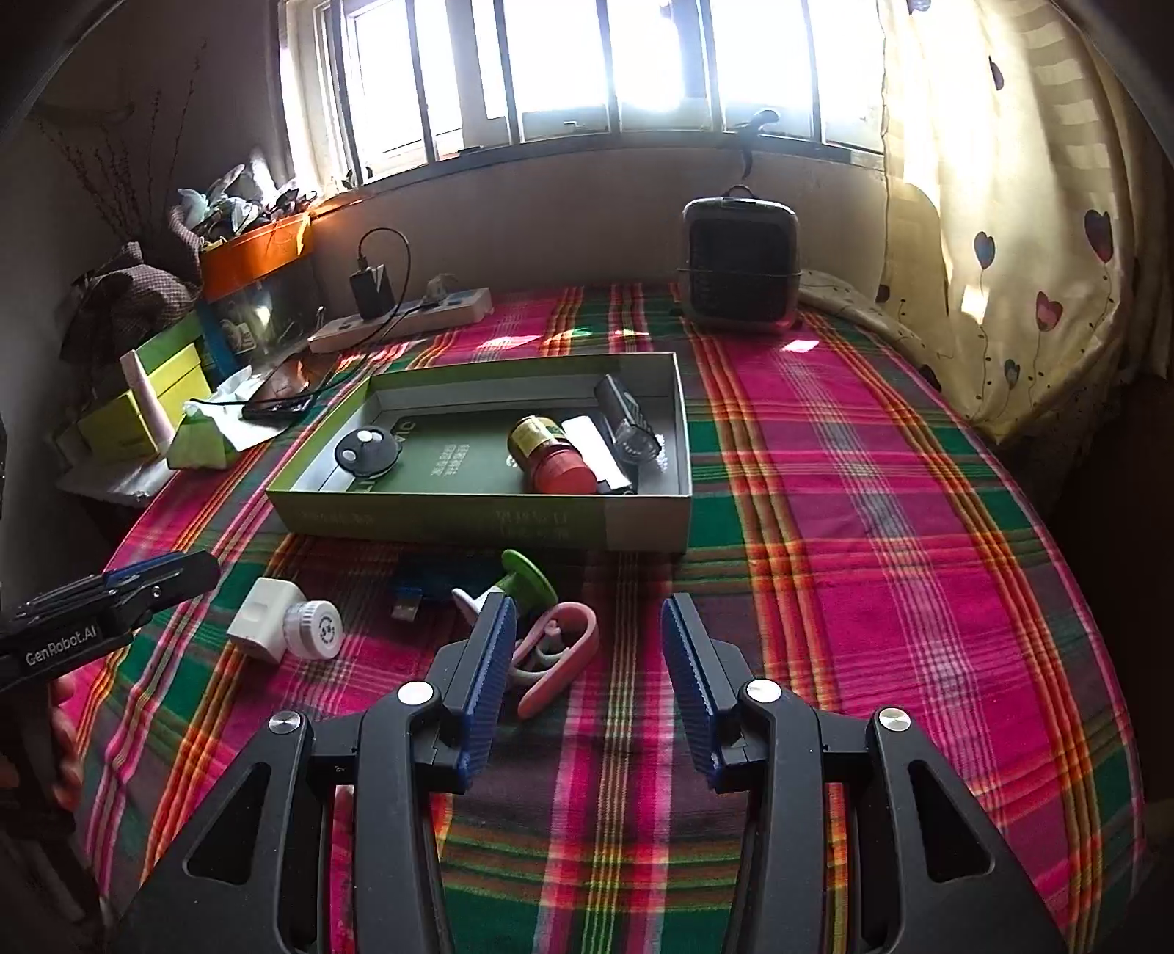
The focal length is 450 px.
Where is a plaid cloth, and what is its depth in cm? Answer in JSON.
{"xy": [870, 558], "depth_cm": 18.8}
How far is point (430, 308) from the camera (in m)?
0.50
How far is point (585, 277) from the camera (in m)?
0.59
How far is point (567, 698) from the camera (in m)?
0.16
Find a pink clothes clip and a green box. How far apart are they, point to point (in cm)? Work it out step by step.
Pink clothes clip: at (560, 643), depth: about 17.0 cm
Green box: at (397, 402), depth: about 34.0 cm
Gap in the image plane: about 19.4 cm
Depth gap = 34.0 - 17.0 = 17.0 cm
Total distance = sqrt(gap in the image plane^2 + depth gap^2) = sqrt(19.4^2 + 17.0^2) = 25.8 cm
